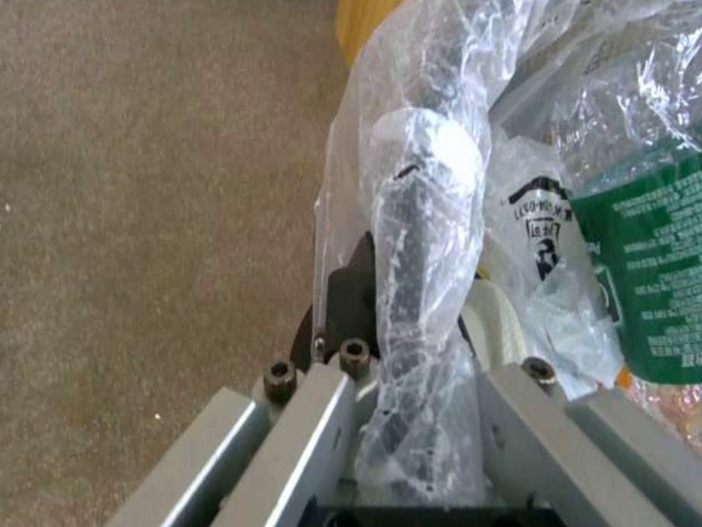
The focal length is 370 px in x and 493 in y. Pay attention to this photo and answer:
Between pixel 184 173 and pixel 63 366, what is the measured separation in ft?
0.728

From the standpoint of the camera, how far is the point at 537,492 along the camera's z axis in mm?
76

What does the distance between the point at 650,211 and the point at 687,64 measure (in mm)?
45

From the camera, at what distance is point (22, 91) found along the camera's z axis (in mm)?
486

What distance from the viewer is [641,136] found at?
148 millimetres

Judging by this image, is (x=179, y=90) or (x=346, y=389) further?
(x=179, y=90)

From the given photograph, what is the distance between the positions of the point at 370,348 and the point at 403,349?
0.041ft

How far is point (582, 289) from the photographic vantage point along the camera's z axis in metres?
0.163

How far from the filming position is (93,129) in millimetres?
489

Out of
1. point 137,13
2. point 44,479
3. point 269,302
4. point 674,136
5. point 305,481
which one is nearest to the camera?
point 305,481

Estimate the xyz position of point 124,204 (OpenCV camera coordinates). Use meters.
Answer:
(-0.279, -0.054, 0.455)

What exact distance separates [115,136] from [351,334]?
0.517 meters

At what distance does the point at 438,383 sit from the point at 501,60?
8.2 centimetres

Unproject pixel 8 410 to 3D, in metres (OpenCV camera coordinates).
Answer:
(-0.317, 0.103, 0.339)

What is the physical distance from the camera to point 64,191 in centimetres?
44.3

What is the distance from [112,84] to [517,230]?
0.579 metres

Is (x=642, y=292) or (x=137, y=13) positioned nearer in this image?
(x=642, y=292)

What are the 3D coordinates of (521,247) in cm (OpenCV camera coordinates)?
(7.7, -0.6, 17.0)

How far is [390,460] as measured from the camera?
0.291 feet

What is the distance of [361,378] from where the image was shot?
3.84 inches

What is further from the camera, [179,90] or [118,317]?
[179,90]

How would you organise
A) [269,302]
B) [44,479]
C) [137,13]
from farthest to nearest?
1. [137,13]
2. [269,302]
3. [44,479]

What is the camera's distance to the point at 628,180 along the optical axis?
14.6 cm
